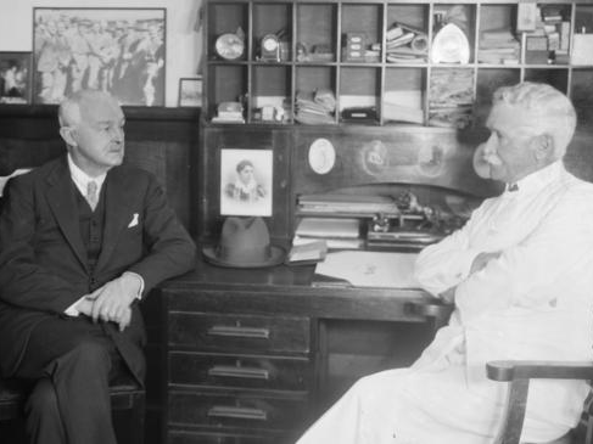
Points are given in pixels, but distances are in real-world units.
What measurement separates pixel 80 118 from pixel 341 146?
3.81 ft

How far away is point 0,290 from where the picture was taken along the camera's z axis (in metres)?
2.79

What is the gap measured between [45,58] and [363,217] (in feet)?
5.72

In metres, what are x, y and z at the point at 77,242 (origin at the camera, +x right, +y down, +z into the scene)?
(-0.80, 0.08, 2.90)

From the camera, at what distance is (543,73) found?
3516mm

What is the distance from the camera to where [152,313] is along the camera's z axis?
3957 mm

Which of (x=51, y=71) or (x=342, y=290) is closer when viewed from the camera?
(x=342, y=290)

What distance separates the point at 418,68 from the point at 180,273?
1488 millimetres

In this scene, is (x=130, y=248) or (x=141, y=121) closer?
(x=130, y=248)

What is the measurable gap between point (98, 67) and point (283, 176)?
3.57ft

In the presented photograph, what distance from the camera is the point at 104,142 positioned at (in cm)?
297

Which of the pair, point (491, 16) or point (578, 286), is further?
point (491, 16)

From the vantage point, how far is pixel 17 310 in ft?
9.23

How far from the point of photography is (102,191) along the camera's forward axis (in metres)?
3.03

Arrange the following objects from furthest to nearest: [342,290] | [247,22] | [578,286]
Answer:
[247,22], [342,290], [578,286]

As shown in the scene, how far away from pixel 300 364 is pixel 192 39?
1731mm

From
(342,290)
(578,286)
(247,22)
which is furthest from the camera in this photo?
(247,22)

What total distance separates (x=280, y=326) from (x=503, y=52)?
1542 millimetres

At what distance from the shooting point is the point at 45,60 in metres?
3.88

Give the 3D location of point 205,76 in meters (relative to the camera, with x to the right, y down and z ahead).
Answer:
(-0.40, -0.64, 3.49)

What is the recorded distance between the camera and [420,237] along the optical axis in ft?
11.3

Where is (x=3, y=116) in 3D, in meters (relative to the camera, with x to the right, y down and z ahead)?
(-1.44, -0.52, 3.89)

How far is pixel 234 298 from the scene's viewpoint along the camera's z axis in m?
2.91
